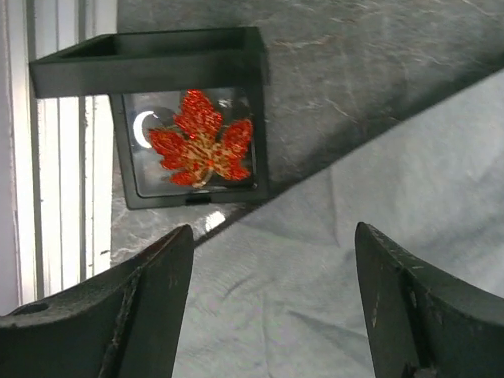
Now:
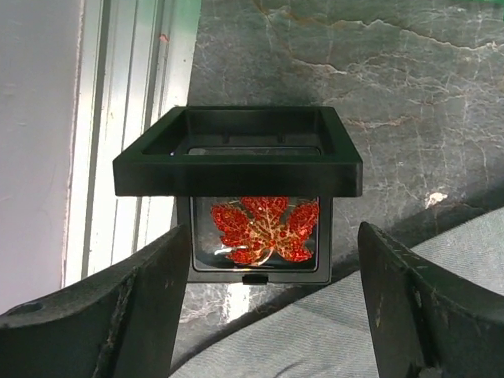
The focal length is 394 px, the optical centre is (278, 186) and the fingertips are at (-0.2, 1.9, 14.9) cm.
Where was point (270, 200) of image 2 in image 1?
[203, 119]
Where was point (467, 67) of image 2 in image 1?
out of view
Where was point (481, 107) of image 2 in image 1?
[399, 22]
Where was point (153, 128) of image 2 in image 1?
[77, 45]
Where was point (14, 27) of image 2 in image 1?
out of view
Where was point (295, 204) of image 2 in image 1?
[228, 124]
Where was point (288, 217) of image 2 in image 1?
[223, 136]
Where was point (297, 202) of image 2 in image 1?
[230, 122]
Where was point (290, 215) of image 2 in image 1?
[224, 134]
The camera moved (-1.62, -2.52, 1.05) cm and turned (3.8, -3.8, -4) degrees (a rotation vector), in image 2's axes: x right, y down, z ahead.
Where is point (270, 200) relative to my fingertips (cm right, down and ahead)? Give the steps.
Match in image 1: (203, 119)
Lens distortion: small
Without the rotation = (203, 119) rotated by (-3.8, 3.8, 4) degrees = (234, 142)
Shift in y = 142 - 200 = -58 px
Pixels from centre = 142 - 186 = -44 px
Depth = (focal length * move down - pixels from centre * move ahead) / shift = (394 * (-2.52) - (-44) * 1.05) / (-58) = (-992.88 - (-46.2)) / (-58) = -946.68 / (-58) = 16.3 cm
Right of the camera = (x - centre x) * depth / focal length = (270 - 278) * 16.3 / 394 = -0.3 cm
Down from the camera = (y - centre y) * depth / focal length = (200 - 186) * 16.3 / 394 = 0.6 cm
Offset = (right, down, depth) - fingertips = (-0.3, 0.6, 16.3) - (-0.2, 1.9, 14.9) = (-0.1, -1.3, 1.4) cm
Between the fingers? no
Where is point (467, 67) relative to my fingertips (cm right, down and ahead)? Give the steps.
Match in image 1: out of view, so can't triangulate
Estimated depth ≈ 17.0 cm
Right of the camera = (x - centre x) * depth / focal length = (467 - 278) * 17.0 / 394 = 8.2 cm
Down from the camera = (y - centre y) * depth / focal length = (67 - 186) * 17.0 / 394 = -5.1 cm
Offset = (right, down, depth) - fingertips = (8.2, -5.1, 17.0) - (-0.2, 1.9, 14.9) = (8.4, -7.0, 2.1) cm
Between the fingers? no
